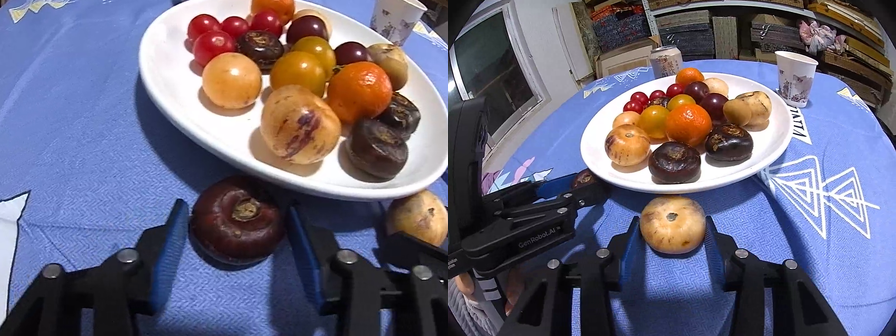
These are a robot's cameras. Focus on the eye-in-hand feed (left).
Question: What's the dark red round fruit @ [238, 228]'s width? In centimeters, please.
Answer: The true width of the dark red round fruit @ [238, 228] is 3.9cm.

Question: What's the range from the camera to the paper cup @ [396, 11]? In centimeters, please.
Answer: The z-distance from the camera to the paper cup @ [396, 11] is 24.8cm.

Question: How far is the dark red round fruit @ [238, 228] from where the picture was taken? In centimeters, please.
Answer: The dark red round fruit @ [238, 228] is at a depth of 10.5cm.

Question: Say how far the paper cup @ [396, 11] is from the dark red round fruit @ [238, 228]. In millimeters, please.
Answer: The Euclidean distance from the paper cup @ [396, 11] to the dark red round fruit @ [238, 228] measures 312mm.

